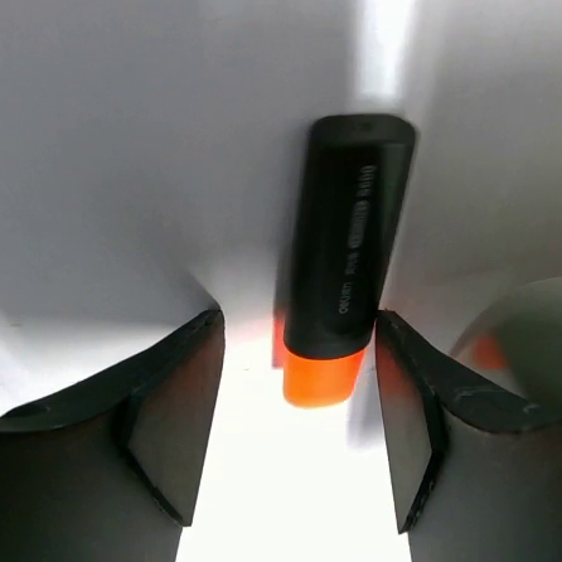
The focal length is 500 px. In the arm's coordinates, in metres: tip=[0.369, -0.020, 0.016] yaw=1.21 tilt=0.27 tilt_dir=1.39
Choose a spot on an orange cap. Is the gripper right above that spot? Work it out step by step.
Orange cap: at (321, 382)
Where the gripper would land: (296, 320)
Error right in the picture ≈ 0.004 m
Error up in the picture ≈ -0.018 m
Picture right, in the arm's axes = (cos(yaw), sin(yaw)) = (cos(1.21), sin(1.21)) = (0.353, 0.936)
Picture up, in the arm's axes = (-sin(yaw), cos(yaw)) = (-0.936, 0.353)
Move = error right × picture right + error up × picture up = 0.004 × (0.353, 0.936) + (-0.018) × (-0.936, 0.353) = (0.018, -0.003) m
Goal = tip + move = (0.369, -0.020) + (0.018, -0.003) = (0.387, -0.023) m
Distance to move = √(0.018² + (-0.003)²) = 0.018 m
Lined up (within 0.02 m)? 0.018 < 0.02, so yes
